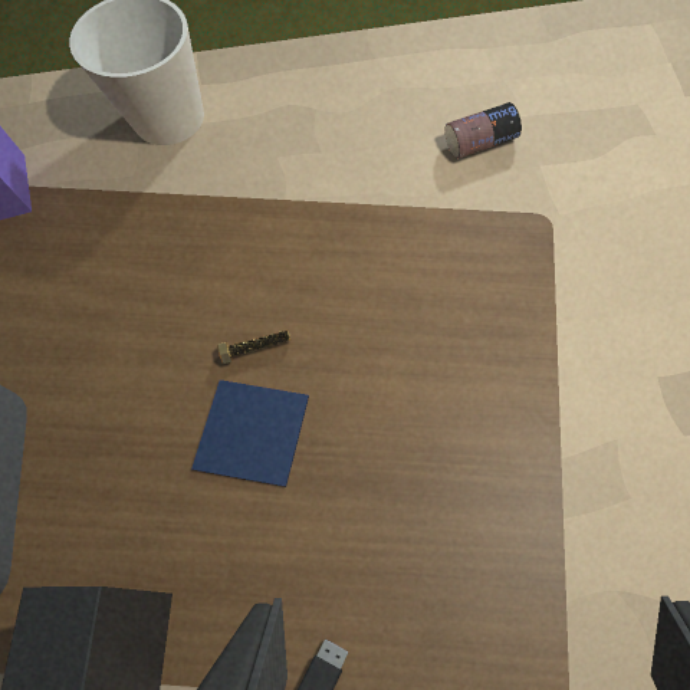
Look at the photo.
* **the bolt seen at [250, 345] lateral side relative to the gripper:** left
* **the box seen at [88, 638] side-to-side offset relative to the gripper:** 0.140 meters left
* **lateral correction for the tile seen at [252, 433]:** 0.103 meters left
* **the spot at pixel [141, 263] lateral displacement relative to the gripper:** 0.191 meters left
* **lateral move to align with the battery seen at [483, 130]:** 0.045 meters right
